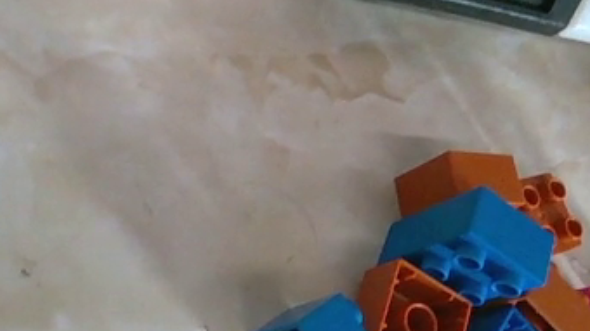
In a horizontally flipped, selfie-style version of this photo, is the blue brick at (474, 243) on the left or right?
Answer: Left.
To look directly at the blue brick at (474, 243), should a person facing the camera head-on turn right or left?
Answer: Left.
